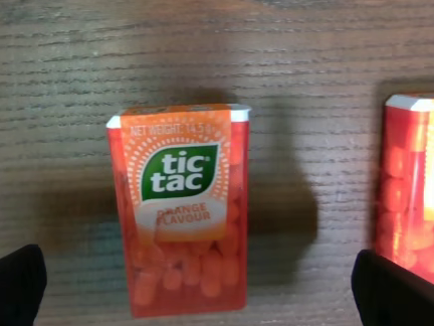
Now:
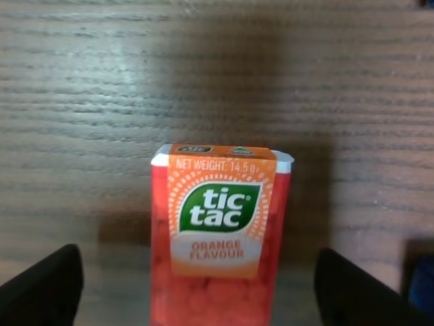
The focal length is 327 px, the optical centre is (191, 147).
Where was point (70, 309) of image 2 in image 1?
on the gripper
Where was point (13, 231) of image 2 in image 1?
out of view
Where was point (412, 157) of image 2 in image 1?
out of view
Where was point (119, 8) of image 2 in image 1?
out of view
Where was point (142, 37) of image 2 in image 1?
out of view
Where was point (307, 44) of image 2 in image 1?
out of view
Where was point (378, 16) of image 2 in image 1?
out of view
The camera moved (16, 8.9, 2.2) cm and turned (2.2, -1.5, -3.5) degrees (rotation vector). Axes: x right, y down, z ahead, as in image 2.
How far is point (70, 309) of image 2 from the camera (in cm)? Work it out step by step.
Same point in image 1: it moves with the camera, so can't triangulate
Estimated depth ≈ 9.6 cm
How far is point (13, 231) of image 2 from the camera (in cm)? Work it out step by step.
Same point in image 1: out of view, so can't triangulate
Estimated depth ≈ 10.9 cm
